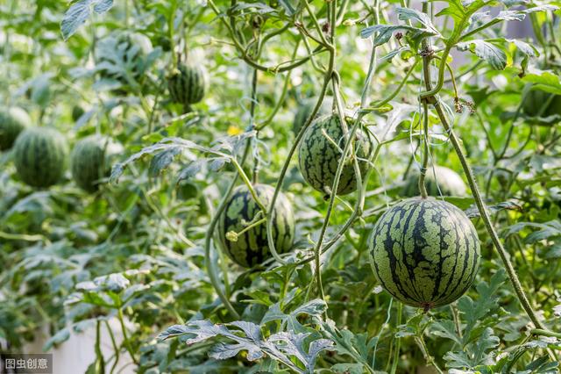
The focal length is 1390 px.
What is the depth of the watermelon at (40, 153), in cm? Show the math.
Endpoints: (40, 126), (40, 188)
Actual size ≈ 16.0 cm
Apparent size = 188 - 126 = 62 px
Distance from the camera = focal length · actual size / apparent size = 1390 · 16.0 / 62 = 358.7 cm
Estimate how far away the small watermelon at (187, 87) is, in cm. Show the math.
Endpoints: (186, 64), (186, 106)
Actual size ≈ 8.8 cm
Apparent size = 106 - 64 = 42 px
Distance from the camera = focal length · actual size / apparent size = 1390 · 8.8 / 42 = 291.2 cm
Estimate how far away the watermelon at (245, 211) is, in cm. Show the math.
Endpoints: (256, 184), (256, 266)
Actual size ≈ 14.9 cm
Apparent size = 266 - 184 = 82 px
Distance from the camera = focal length · actual size / apparent size = 1390 · 14.9 / 82 = 252.6 cm
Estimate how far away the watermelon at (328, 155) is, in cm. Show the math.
Endpoints: (328, 114), (327, 196)
Actual size ≈ 13.8 cm
Apparent size = √((328 - 327)² + (196 - 114)²) = 82 px
Distance from the camera = focal length · actual size / apparent size = 1390 · 13.8 / 82 = 233.9 cm
